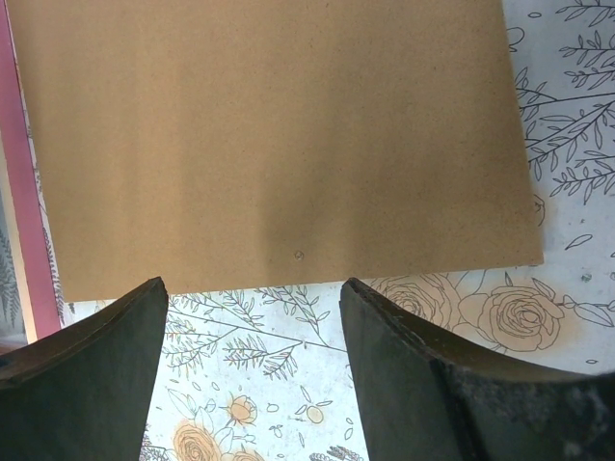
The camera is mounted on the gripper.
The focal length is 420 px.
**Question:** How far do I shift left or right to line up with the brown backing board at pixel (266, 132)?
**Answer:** About 0.7cm right, I think.

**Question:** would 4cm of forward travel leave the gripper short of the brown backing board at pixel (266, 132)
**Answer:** yes

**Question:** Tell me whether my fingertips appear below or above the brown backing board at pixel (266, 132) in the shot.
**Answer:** In the shot, the fingertips are below the brown backing board at pixel (266, 132).

